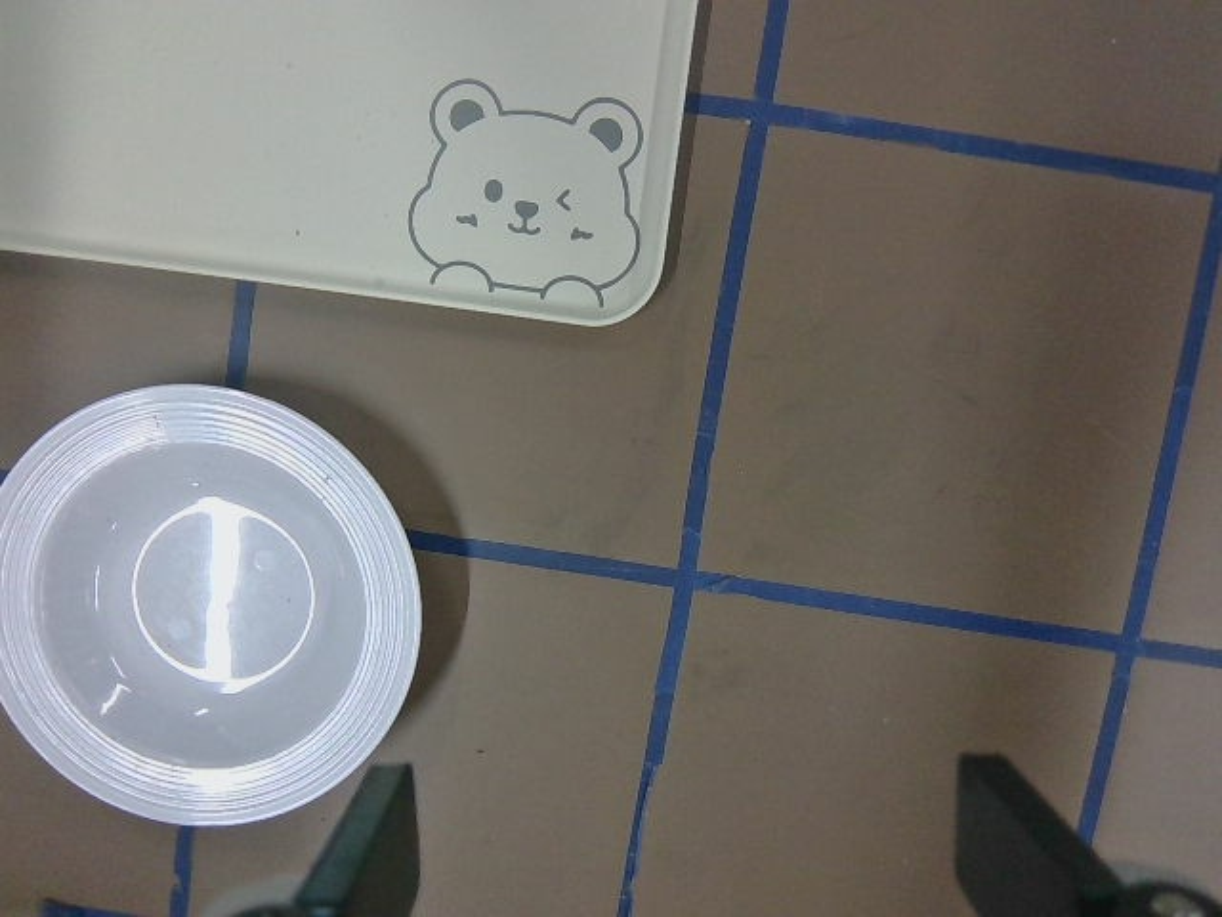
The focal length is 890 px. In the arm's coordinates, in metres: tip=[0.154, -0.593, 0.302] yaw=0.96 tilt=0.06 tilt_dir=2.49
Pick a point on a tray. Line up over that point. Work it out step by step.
Tray: at (464, 153)
Going straight down, the gripper lands at: (642, 548)
Gap right in the image: about -0.084 m
Gap up in the image: about 0.200 m
Image right, in the arm's axes = (cos(yaw), sin(yaw)) = (cos(0.96), sin(0.96)) = (0.574, 0.819)
Image up, in the arm's axes = (-sin(yaw), cos(yaw)) = (-0.819, 0.574)
Move = gap right * image right + gap up * image up = -0.084 * (0.574, 0.819) + 0.200 * (-0.819, 0.574) = (-0.212, 0.046) m
Target = tip + move = (0.154, -0.593) + (-0.212, 0.046) = (-0.058, -0.547) m
Distance to move = sqrt((-0.212)^2 + 0.046^2) = 0.217 m
Already lined up (within 0.02 m)? 0.217 >= 0.02, so no
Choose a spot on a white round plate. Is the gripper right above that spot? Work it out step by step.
White round plate: at (210, 591)
Going straight down, the gripper lands at: (642, 548)
Gap right in the image: about -0.223 m
Gap up in the image: about -0.016 m
Image right, in the arm's axes = (cos(yaw), sin(yaw)) = (cos(0.96), sin(0.96)) = (0.574, 0.819)
Image up, in the arm's axes = (-sin(yaw), cos(yaw)) = (-0.819, 0.574)
Move = gap right * image right + gap up * image up = -0.223 * (0.574, 0.819) + (-0.016) * (-0.819, 0.574) = (-0.115, -0.192) m
Target = tip + move = (0.154, -0.593) + (-0.115, -0.192) = (0.039, -0.785) m
Distance to move = sqrt((-0.115)^2 + (-0.192)^2) = 0.224 m
Lined up (within 0.02 m)? 0.224 >= 0.02, so no
